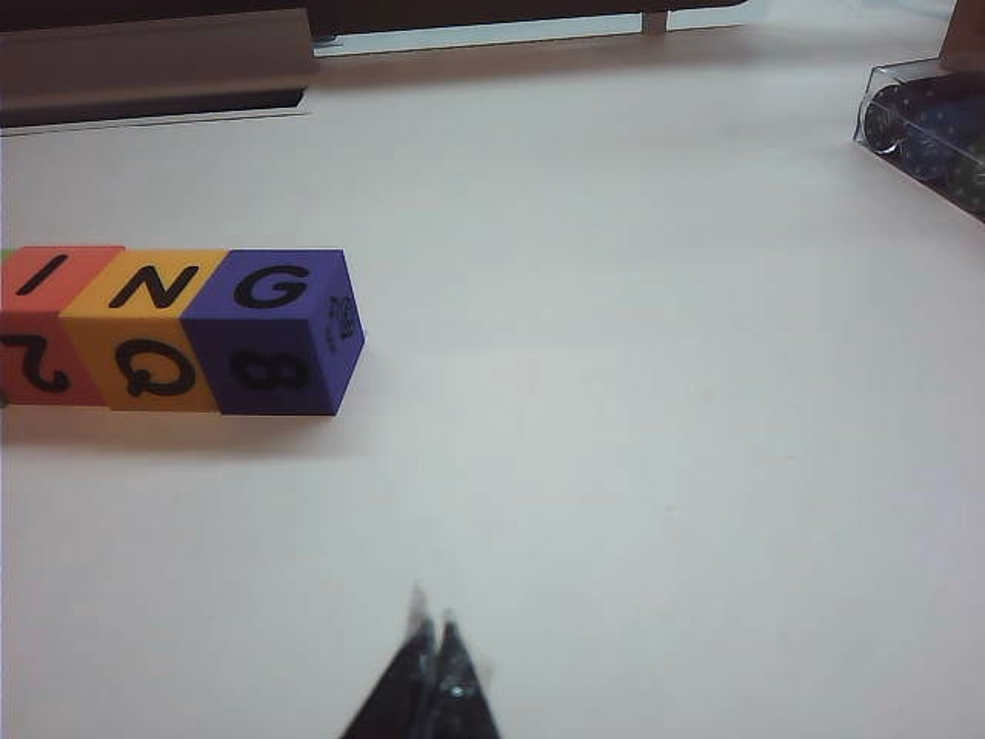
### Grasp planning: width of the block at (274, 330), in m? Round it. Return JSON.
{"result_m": 0.07}

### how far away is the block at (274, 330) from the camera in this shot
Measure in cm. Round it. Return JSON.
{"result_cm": 27}

